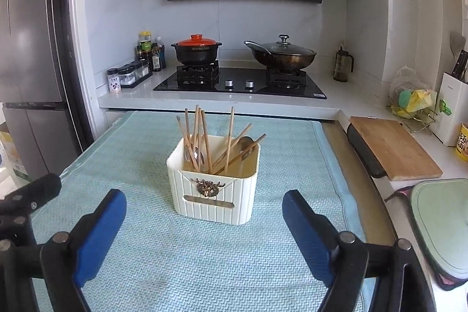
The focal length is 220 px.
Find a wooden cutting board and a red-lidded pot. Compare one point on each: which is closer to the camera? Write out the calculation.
Wooden cutting board: at (379, 133), depth ~ 51.9 cm
Red-lidded pot: at (197, 50), depth ~ 98.9 cm
Comparison: 51.9 < 98.9
Answer: wooden cutting board
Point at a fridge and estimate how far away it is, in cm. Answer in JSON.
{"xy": [48, 133], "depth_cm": 107.0}
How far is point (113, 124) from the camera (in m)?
0.827
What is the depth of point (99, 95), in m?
0.952
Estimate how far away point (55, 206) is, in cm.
43.9
